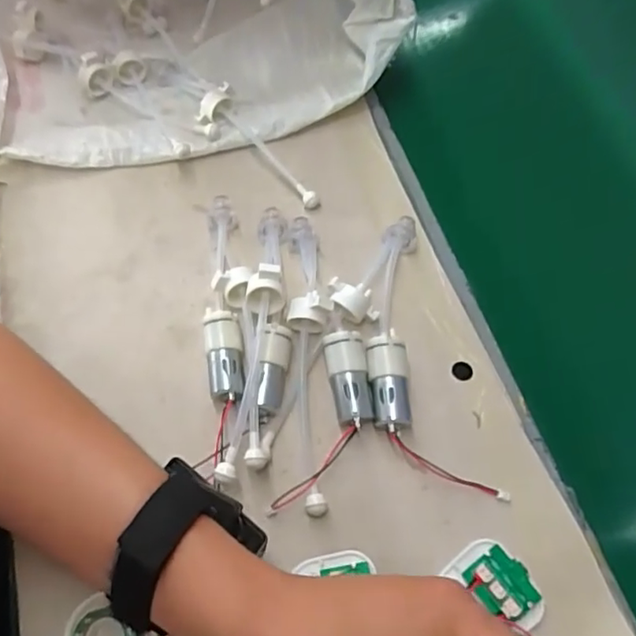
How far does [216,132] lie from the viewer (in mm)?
489

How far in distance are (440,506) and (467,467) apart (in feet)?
0.100

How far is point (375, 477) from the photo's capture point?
380 mm

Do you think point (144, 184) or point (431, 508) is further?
point (144, 184)

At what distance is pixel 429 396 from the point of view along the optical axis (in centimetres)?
40.1

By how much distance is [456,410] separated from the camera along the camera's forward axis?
0.400 m

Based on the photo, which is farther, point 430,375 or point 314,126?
point 314,126

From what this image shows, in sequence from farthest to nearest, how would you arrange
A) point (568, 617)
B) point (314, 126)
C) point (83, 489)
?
point (314, 126), point (568, 617), point (83, 489)

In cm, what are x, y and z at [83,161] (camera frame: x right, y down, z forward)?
(-20.2, -13.5, 46.7)

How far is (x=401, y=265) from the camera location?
443 mm

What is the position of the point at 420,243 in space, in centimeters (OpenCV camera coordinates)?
(7.7, -5.9, 45.3)

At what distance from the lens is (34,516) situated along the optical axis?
0.252m

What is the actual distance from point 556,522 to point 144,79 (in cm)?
48.5

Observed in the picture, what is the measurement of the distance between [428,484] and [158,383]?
190mm

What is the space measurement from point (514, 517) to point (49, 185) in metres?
0.434

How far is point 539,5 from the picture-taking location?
72.5 centimetres

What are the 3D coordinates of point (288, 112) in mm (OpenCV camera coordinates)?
(-27, -180, 494)

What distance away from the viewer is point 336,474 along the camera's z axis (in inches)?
14.99

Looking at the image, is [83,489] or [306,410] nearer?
[83,489]

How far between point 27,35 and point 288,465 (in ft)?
1.574

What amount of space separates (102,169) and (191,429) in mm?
249

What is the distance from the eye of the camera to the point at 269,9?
0.576 meters

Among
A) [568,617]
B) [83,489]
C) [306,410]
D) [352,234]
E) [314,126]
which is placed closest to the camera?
[83,489]
